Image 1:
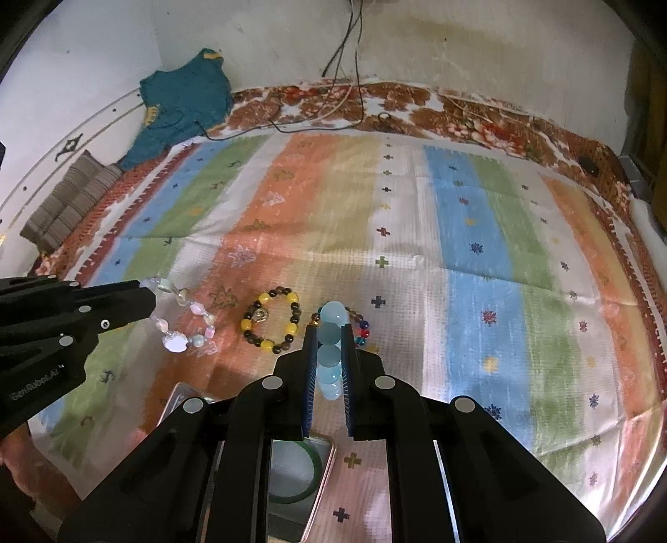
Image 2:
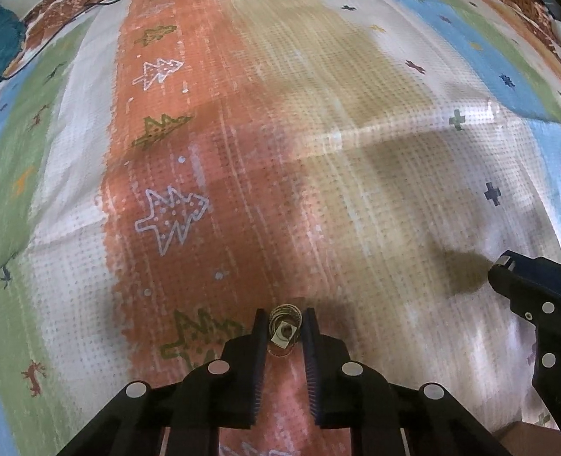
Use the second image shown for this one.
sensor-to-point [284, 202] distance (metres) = 0.135
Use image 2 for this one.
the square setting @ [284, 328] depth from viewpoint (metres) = 0.116
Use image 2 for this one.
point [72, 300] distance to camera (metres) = 0.115
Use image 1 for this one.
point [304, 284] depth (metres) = 0.314
